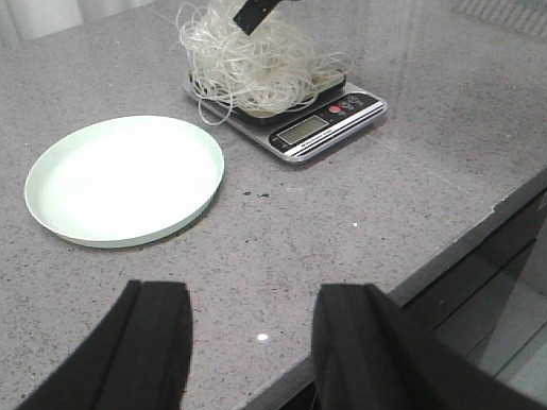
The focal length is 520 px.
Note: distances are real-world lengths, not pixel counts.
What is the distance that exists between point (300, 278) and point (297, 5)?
1.811 feet

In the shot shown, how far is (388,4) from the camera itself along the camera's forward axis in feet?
2.661

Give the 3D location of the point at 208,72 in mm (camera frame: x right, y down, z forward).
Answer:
(-66, -134, 523)

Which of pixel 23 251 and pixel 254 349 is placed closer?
pixel 254 349

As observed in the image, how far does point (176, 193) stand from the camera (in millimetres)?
482

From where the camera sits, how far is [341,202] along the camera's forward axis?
47.8 cm

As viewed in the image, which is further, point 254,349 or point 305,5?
point 305,5

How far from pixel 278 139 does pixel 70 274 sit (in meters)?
0.230

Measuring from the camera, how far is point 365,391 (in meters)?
0.085

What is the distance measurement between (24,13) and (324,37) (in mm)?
436

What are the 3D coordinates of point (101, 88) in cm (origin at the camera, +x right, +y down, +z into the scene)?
(-21.4, -14.4, 64.0)

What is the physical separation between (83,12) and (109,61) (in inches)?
6.04

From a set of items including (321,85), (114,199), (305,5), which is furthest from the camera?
(305,5)

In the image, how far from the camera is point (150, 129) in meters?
0.550

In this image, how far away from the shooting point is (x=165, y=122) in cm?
54.7

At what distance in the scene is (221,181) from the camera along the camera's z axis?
19.77 inches

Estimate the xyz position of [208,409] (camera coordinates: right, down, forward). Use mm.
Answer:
(-42, 131, 337)

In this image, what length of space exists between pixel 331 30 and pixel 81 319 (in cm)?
54.6

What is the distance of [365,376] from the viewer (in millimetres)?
88

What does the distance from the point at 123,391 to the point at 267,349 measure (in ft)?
0.971

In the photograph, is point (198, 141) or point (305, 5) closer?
point (198, 141)

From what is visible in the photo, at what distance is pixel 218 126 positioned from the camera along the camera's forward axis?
0.571 m

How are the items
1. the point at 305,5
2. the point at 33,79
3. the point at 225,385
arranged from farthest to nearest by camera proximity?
the point at 305,5, the point at 33,79, the point at 225,385
